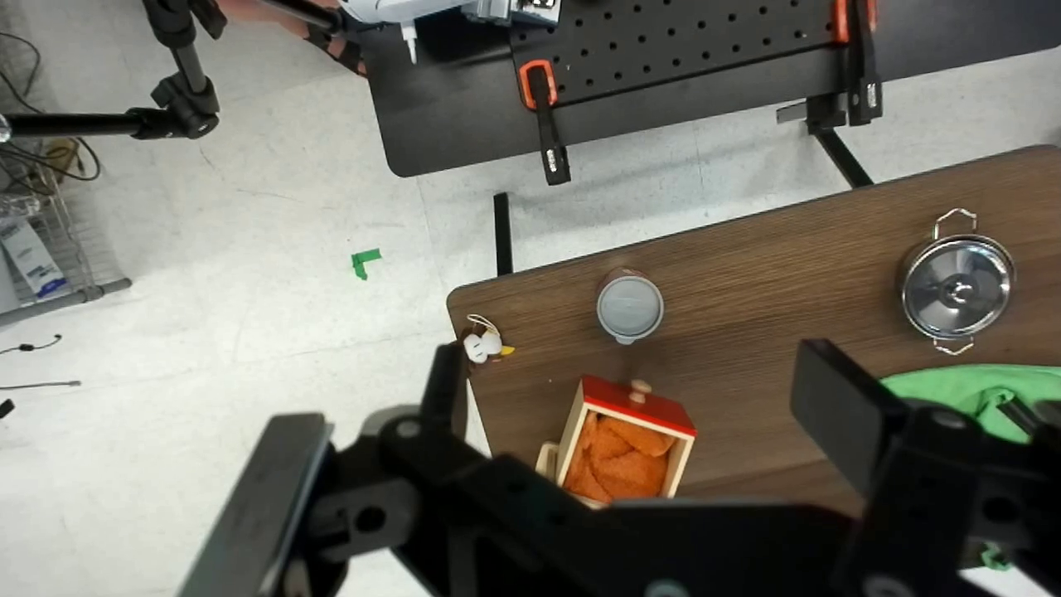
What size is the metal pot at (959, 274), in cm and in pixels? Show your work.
Physical span ≈ 10.4 cm
Edges: (920, 249), (997, 318)
Span in the image = sqrt((997 - 920)^2 + (318 - 249)^2) = 103 px
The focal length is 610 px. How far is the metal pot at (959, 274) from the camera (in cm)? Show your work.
Depth = focal length * physical span / span in the image = 610 * 10.4 / 103 = 61.6 cm
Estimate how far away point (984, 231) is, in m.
0.608
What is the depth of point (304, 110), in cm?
142.4
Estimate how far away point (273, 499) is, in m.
0.093
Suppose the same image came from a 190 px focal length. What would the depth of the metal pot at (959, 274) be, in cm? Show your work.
Depth = focal length * physical span / span in the image = 190 * 10.4 / 103 = 19.2 cm
